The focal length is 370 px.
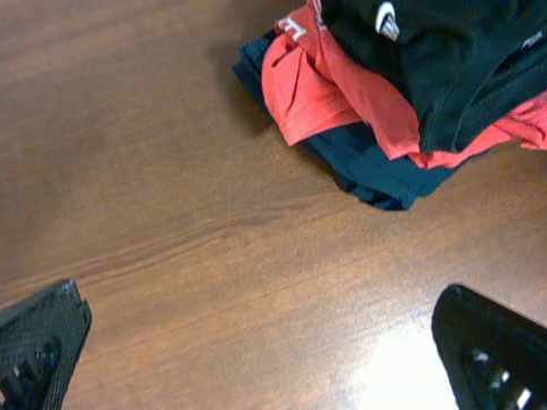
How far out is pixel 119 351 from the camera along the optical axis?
366 mm

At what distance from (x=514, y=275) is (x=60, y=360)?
0.463 metres

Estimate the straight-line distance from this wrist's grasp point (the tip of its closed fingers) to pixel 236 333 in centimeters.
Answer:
30.3

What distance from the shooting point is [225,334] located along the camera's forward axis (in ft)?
1.244

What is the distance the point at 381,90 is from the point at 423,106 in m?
0.058

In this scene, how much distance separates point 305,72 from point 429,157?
0.469 feet

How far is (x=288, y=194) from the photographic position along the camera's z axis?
422mm

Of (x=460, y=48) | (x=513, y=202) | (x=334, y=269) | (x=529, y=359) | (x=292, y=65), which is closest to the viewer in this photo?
(x=529, y=359)

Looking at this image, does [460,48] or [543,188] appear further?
[543,188]

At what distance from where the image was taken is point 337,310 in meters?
0.394

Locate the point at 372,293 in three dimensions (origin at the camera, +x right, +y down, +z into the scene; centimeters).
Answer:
(10.5, 9.5, 40.1)

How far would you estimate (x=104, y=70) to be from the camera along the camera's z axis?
0.444 meters

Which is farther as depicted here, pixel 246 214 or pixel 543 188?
pixel 543 188

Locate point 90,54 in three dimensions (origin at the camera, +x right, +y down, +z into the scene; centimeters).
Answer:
(-22.8, -18.8, 44.8)

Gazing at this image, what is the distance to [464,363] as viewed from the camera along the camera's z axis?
0.284ft

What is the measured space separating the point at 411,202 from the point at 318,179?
0.341 ft

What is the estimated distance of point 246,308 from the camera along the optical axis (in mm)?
387

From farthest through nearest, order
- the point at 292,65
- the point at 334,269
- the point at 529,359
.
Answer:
the point at 334,269, the point at 292,65, the point at 529,359

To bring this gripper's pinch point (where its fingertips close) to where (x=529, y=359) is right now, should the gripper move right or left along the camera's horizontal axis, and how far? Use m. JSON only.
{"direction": "right", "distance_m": 0.049}

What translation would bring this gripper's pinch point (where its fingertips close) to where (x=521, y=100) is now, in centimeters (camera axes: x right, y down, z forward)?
(18.6, -11.1, 18.2)

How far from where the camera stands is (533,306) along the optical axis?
16.18 inches

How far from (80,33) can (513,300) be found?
60.1 cm

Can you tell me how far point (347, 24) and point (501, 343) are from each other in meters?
0.311

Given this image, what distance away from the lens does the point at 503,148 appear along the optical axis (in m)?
0.457

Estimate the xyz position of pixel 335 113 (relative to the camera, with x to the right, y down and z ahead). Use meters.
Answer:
(0.061, -0.091, 0.369)

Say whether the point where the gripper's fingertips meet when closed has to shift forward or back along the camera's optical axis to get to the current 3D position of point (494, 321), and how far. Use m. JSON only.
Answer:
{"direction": "back", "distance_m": 0.020}
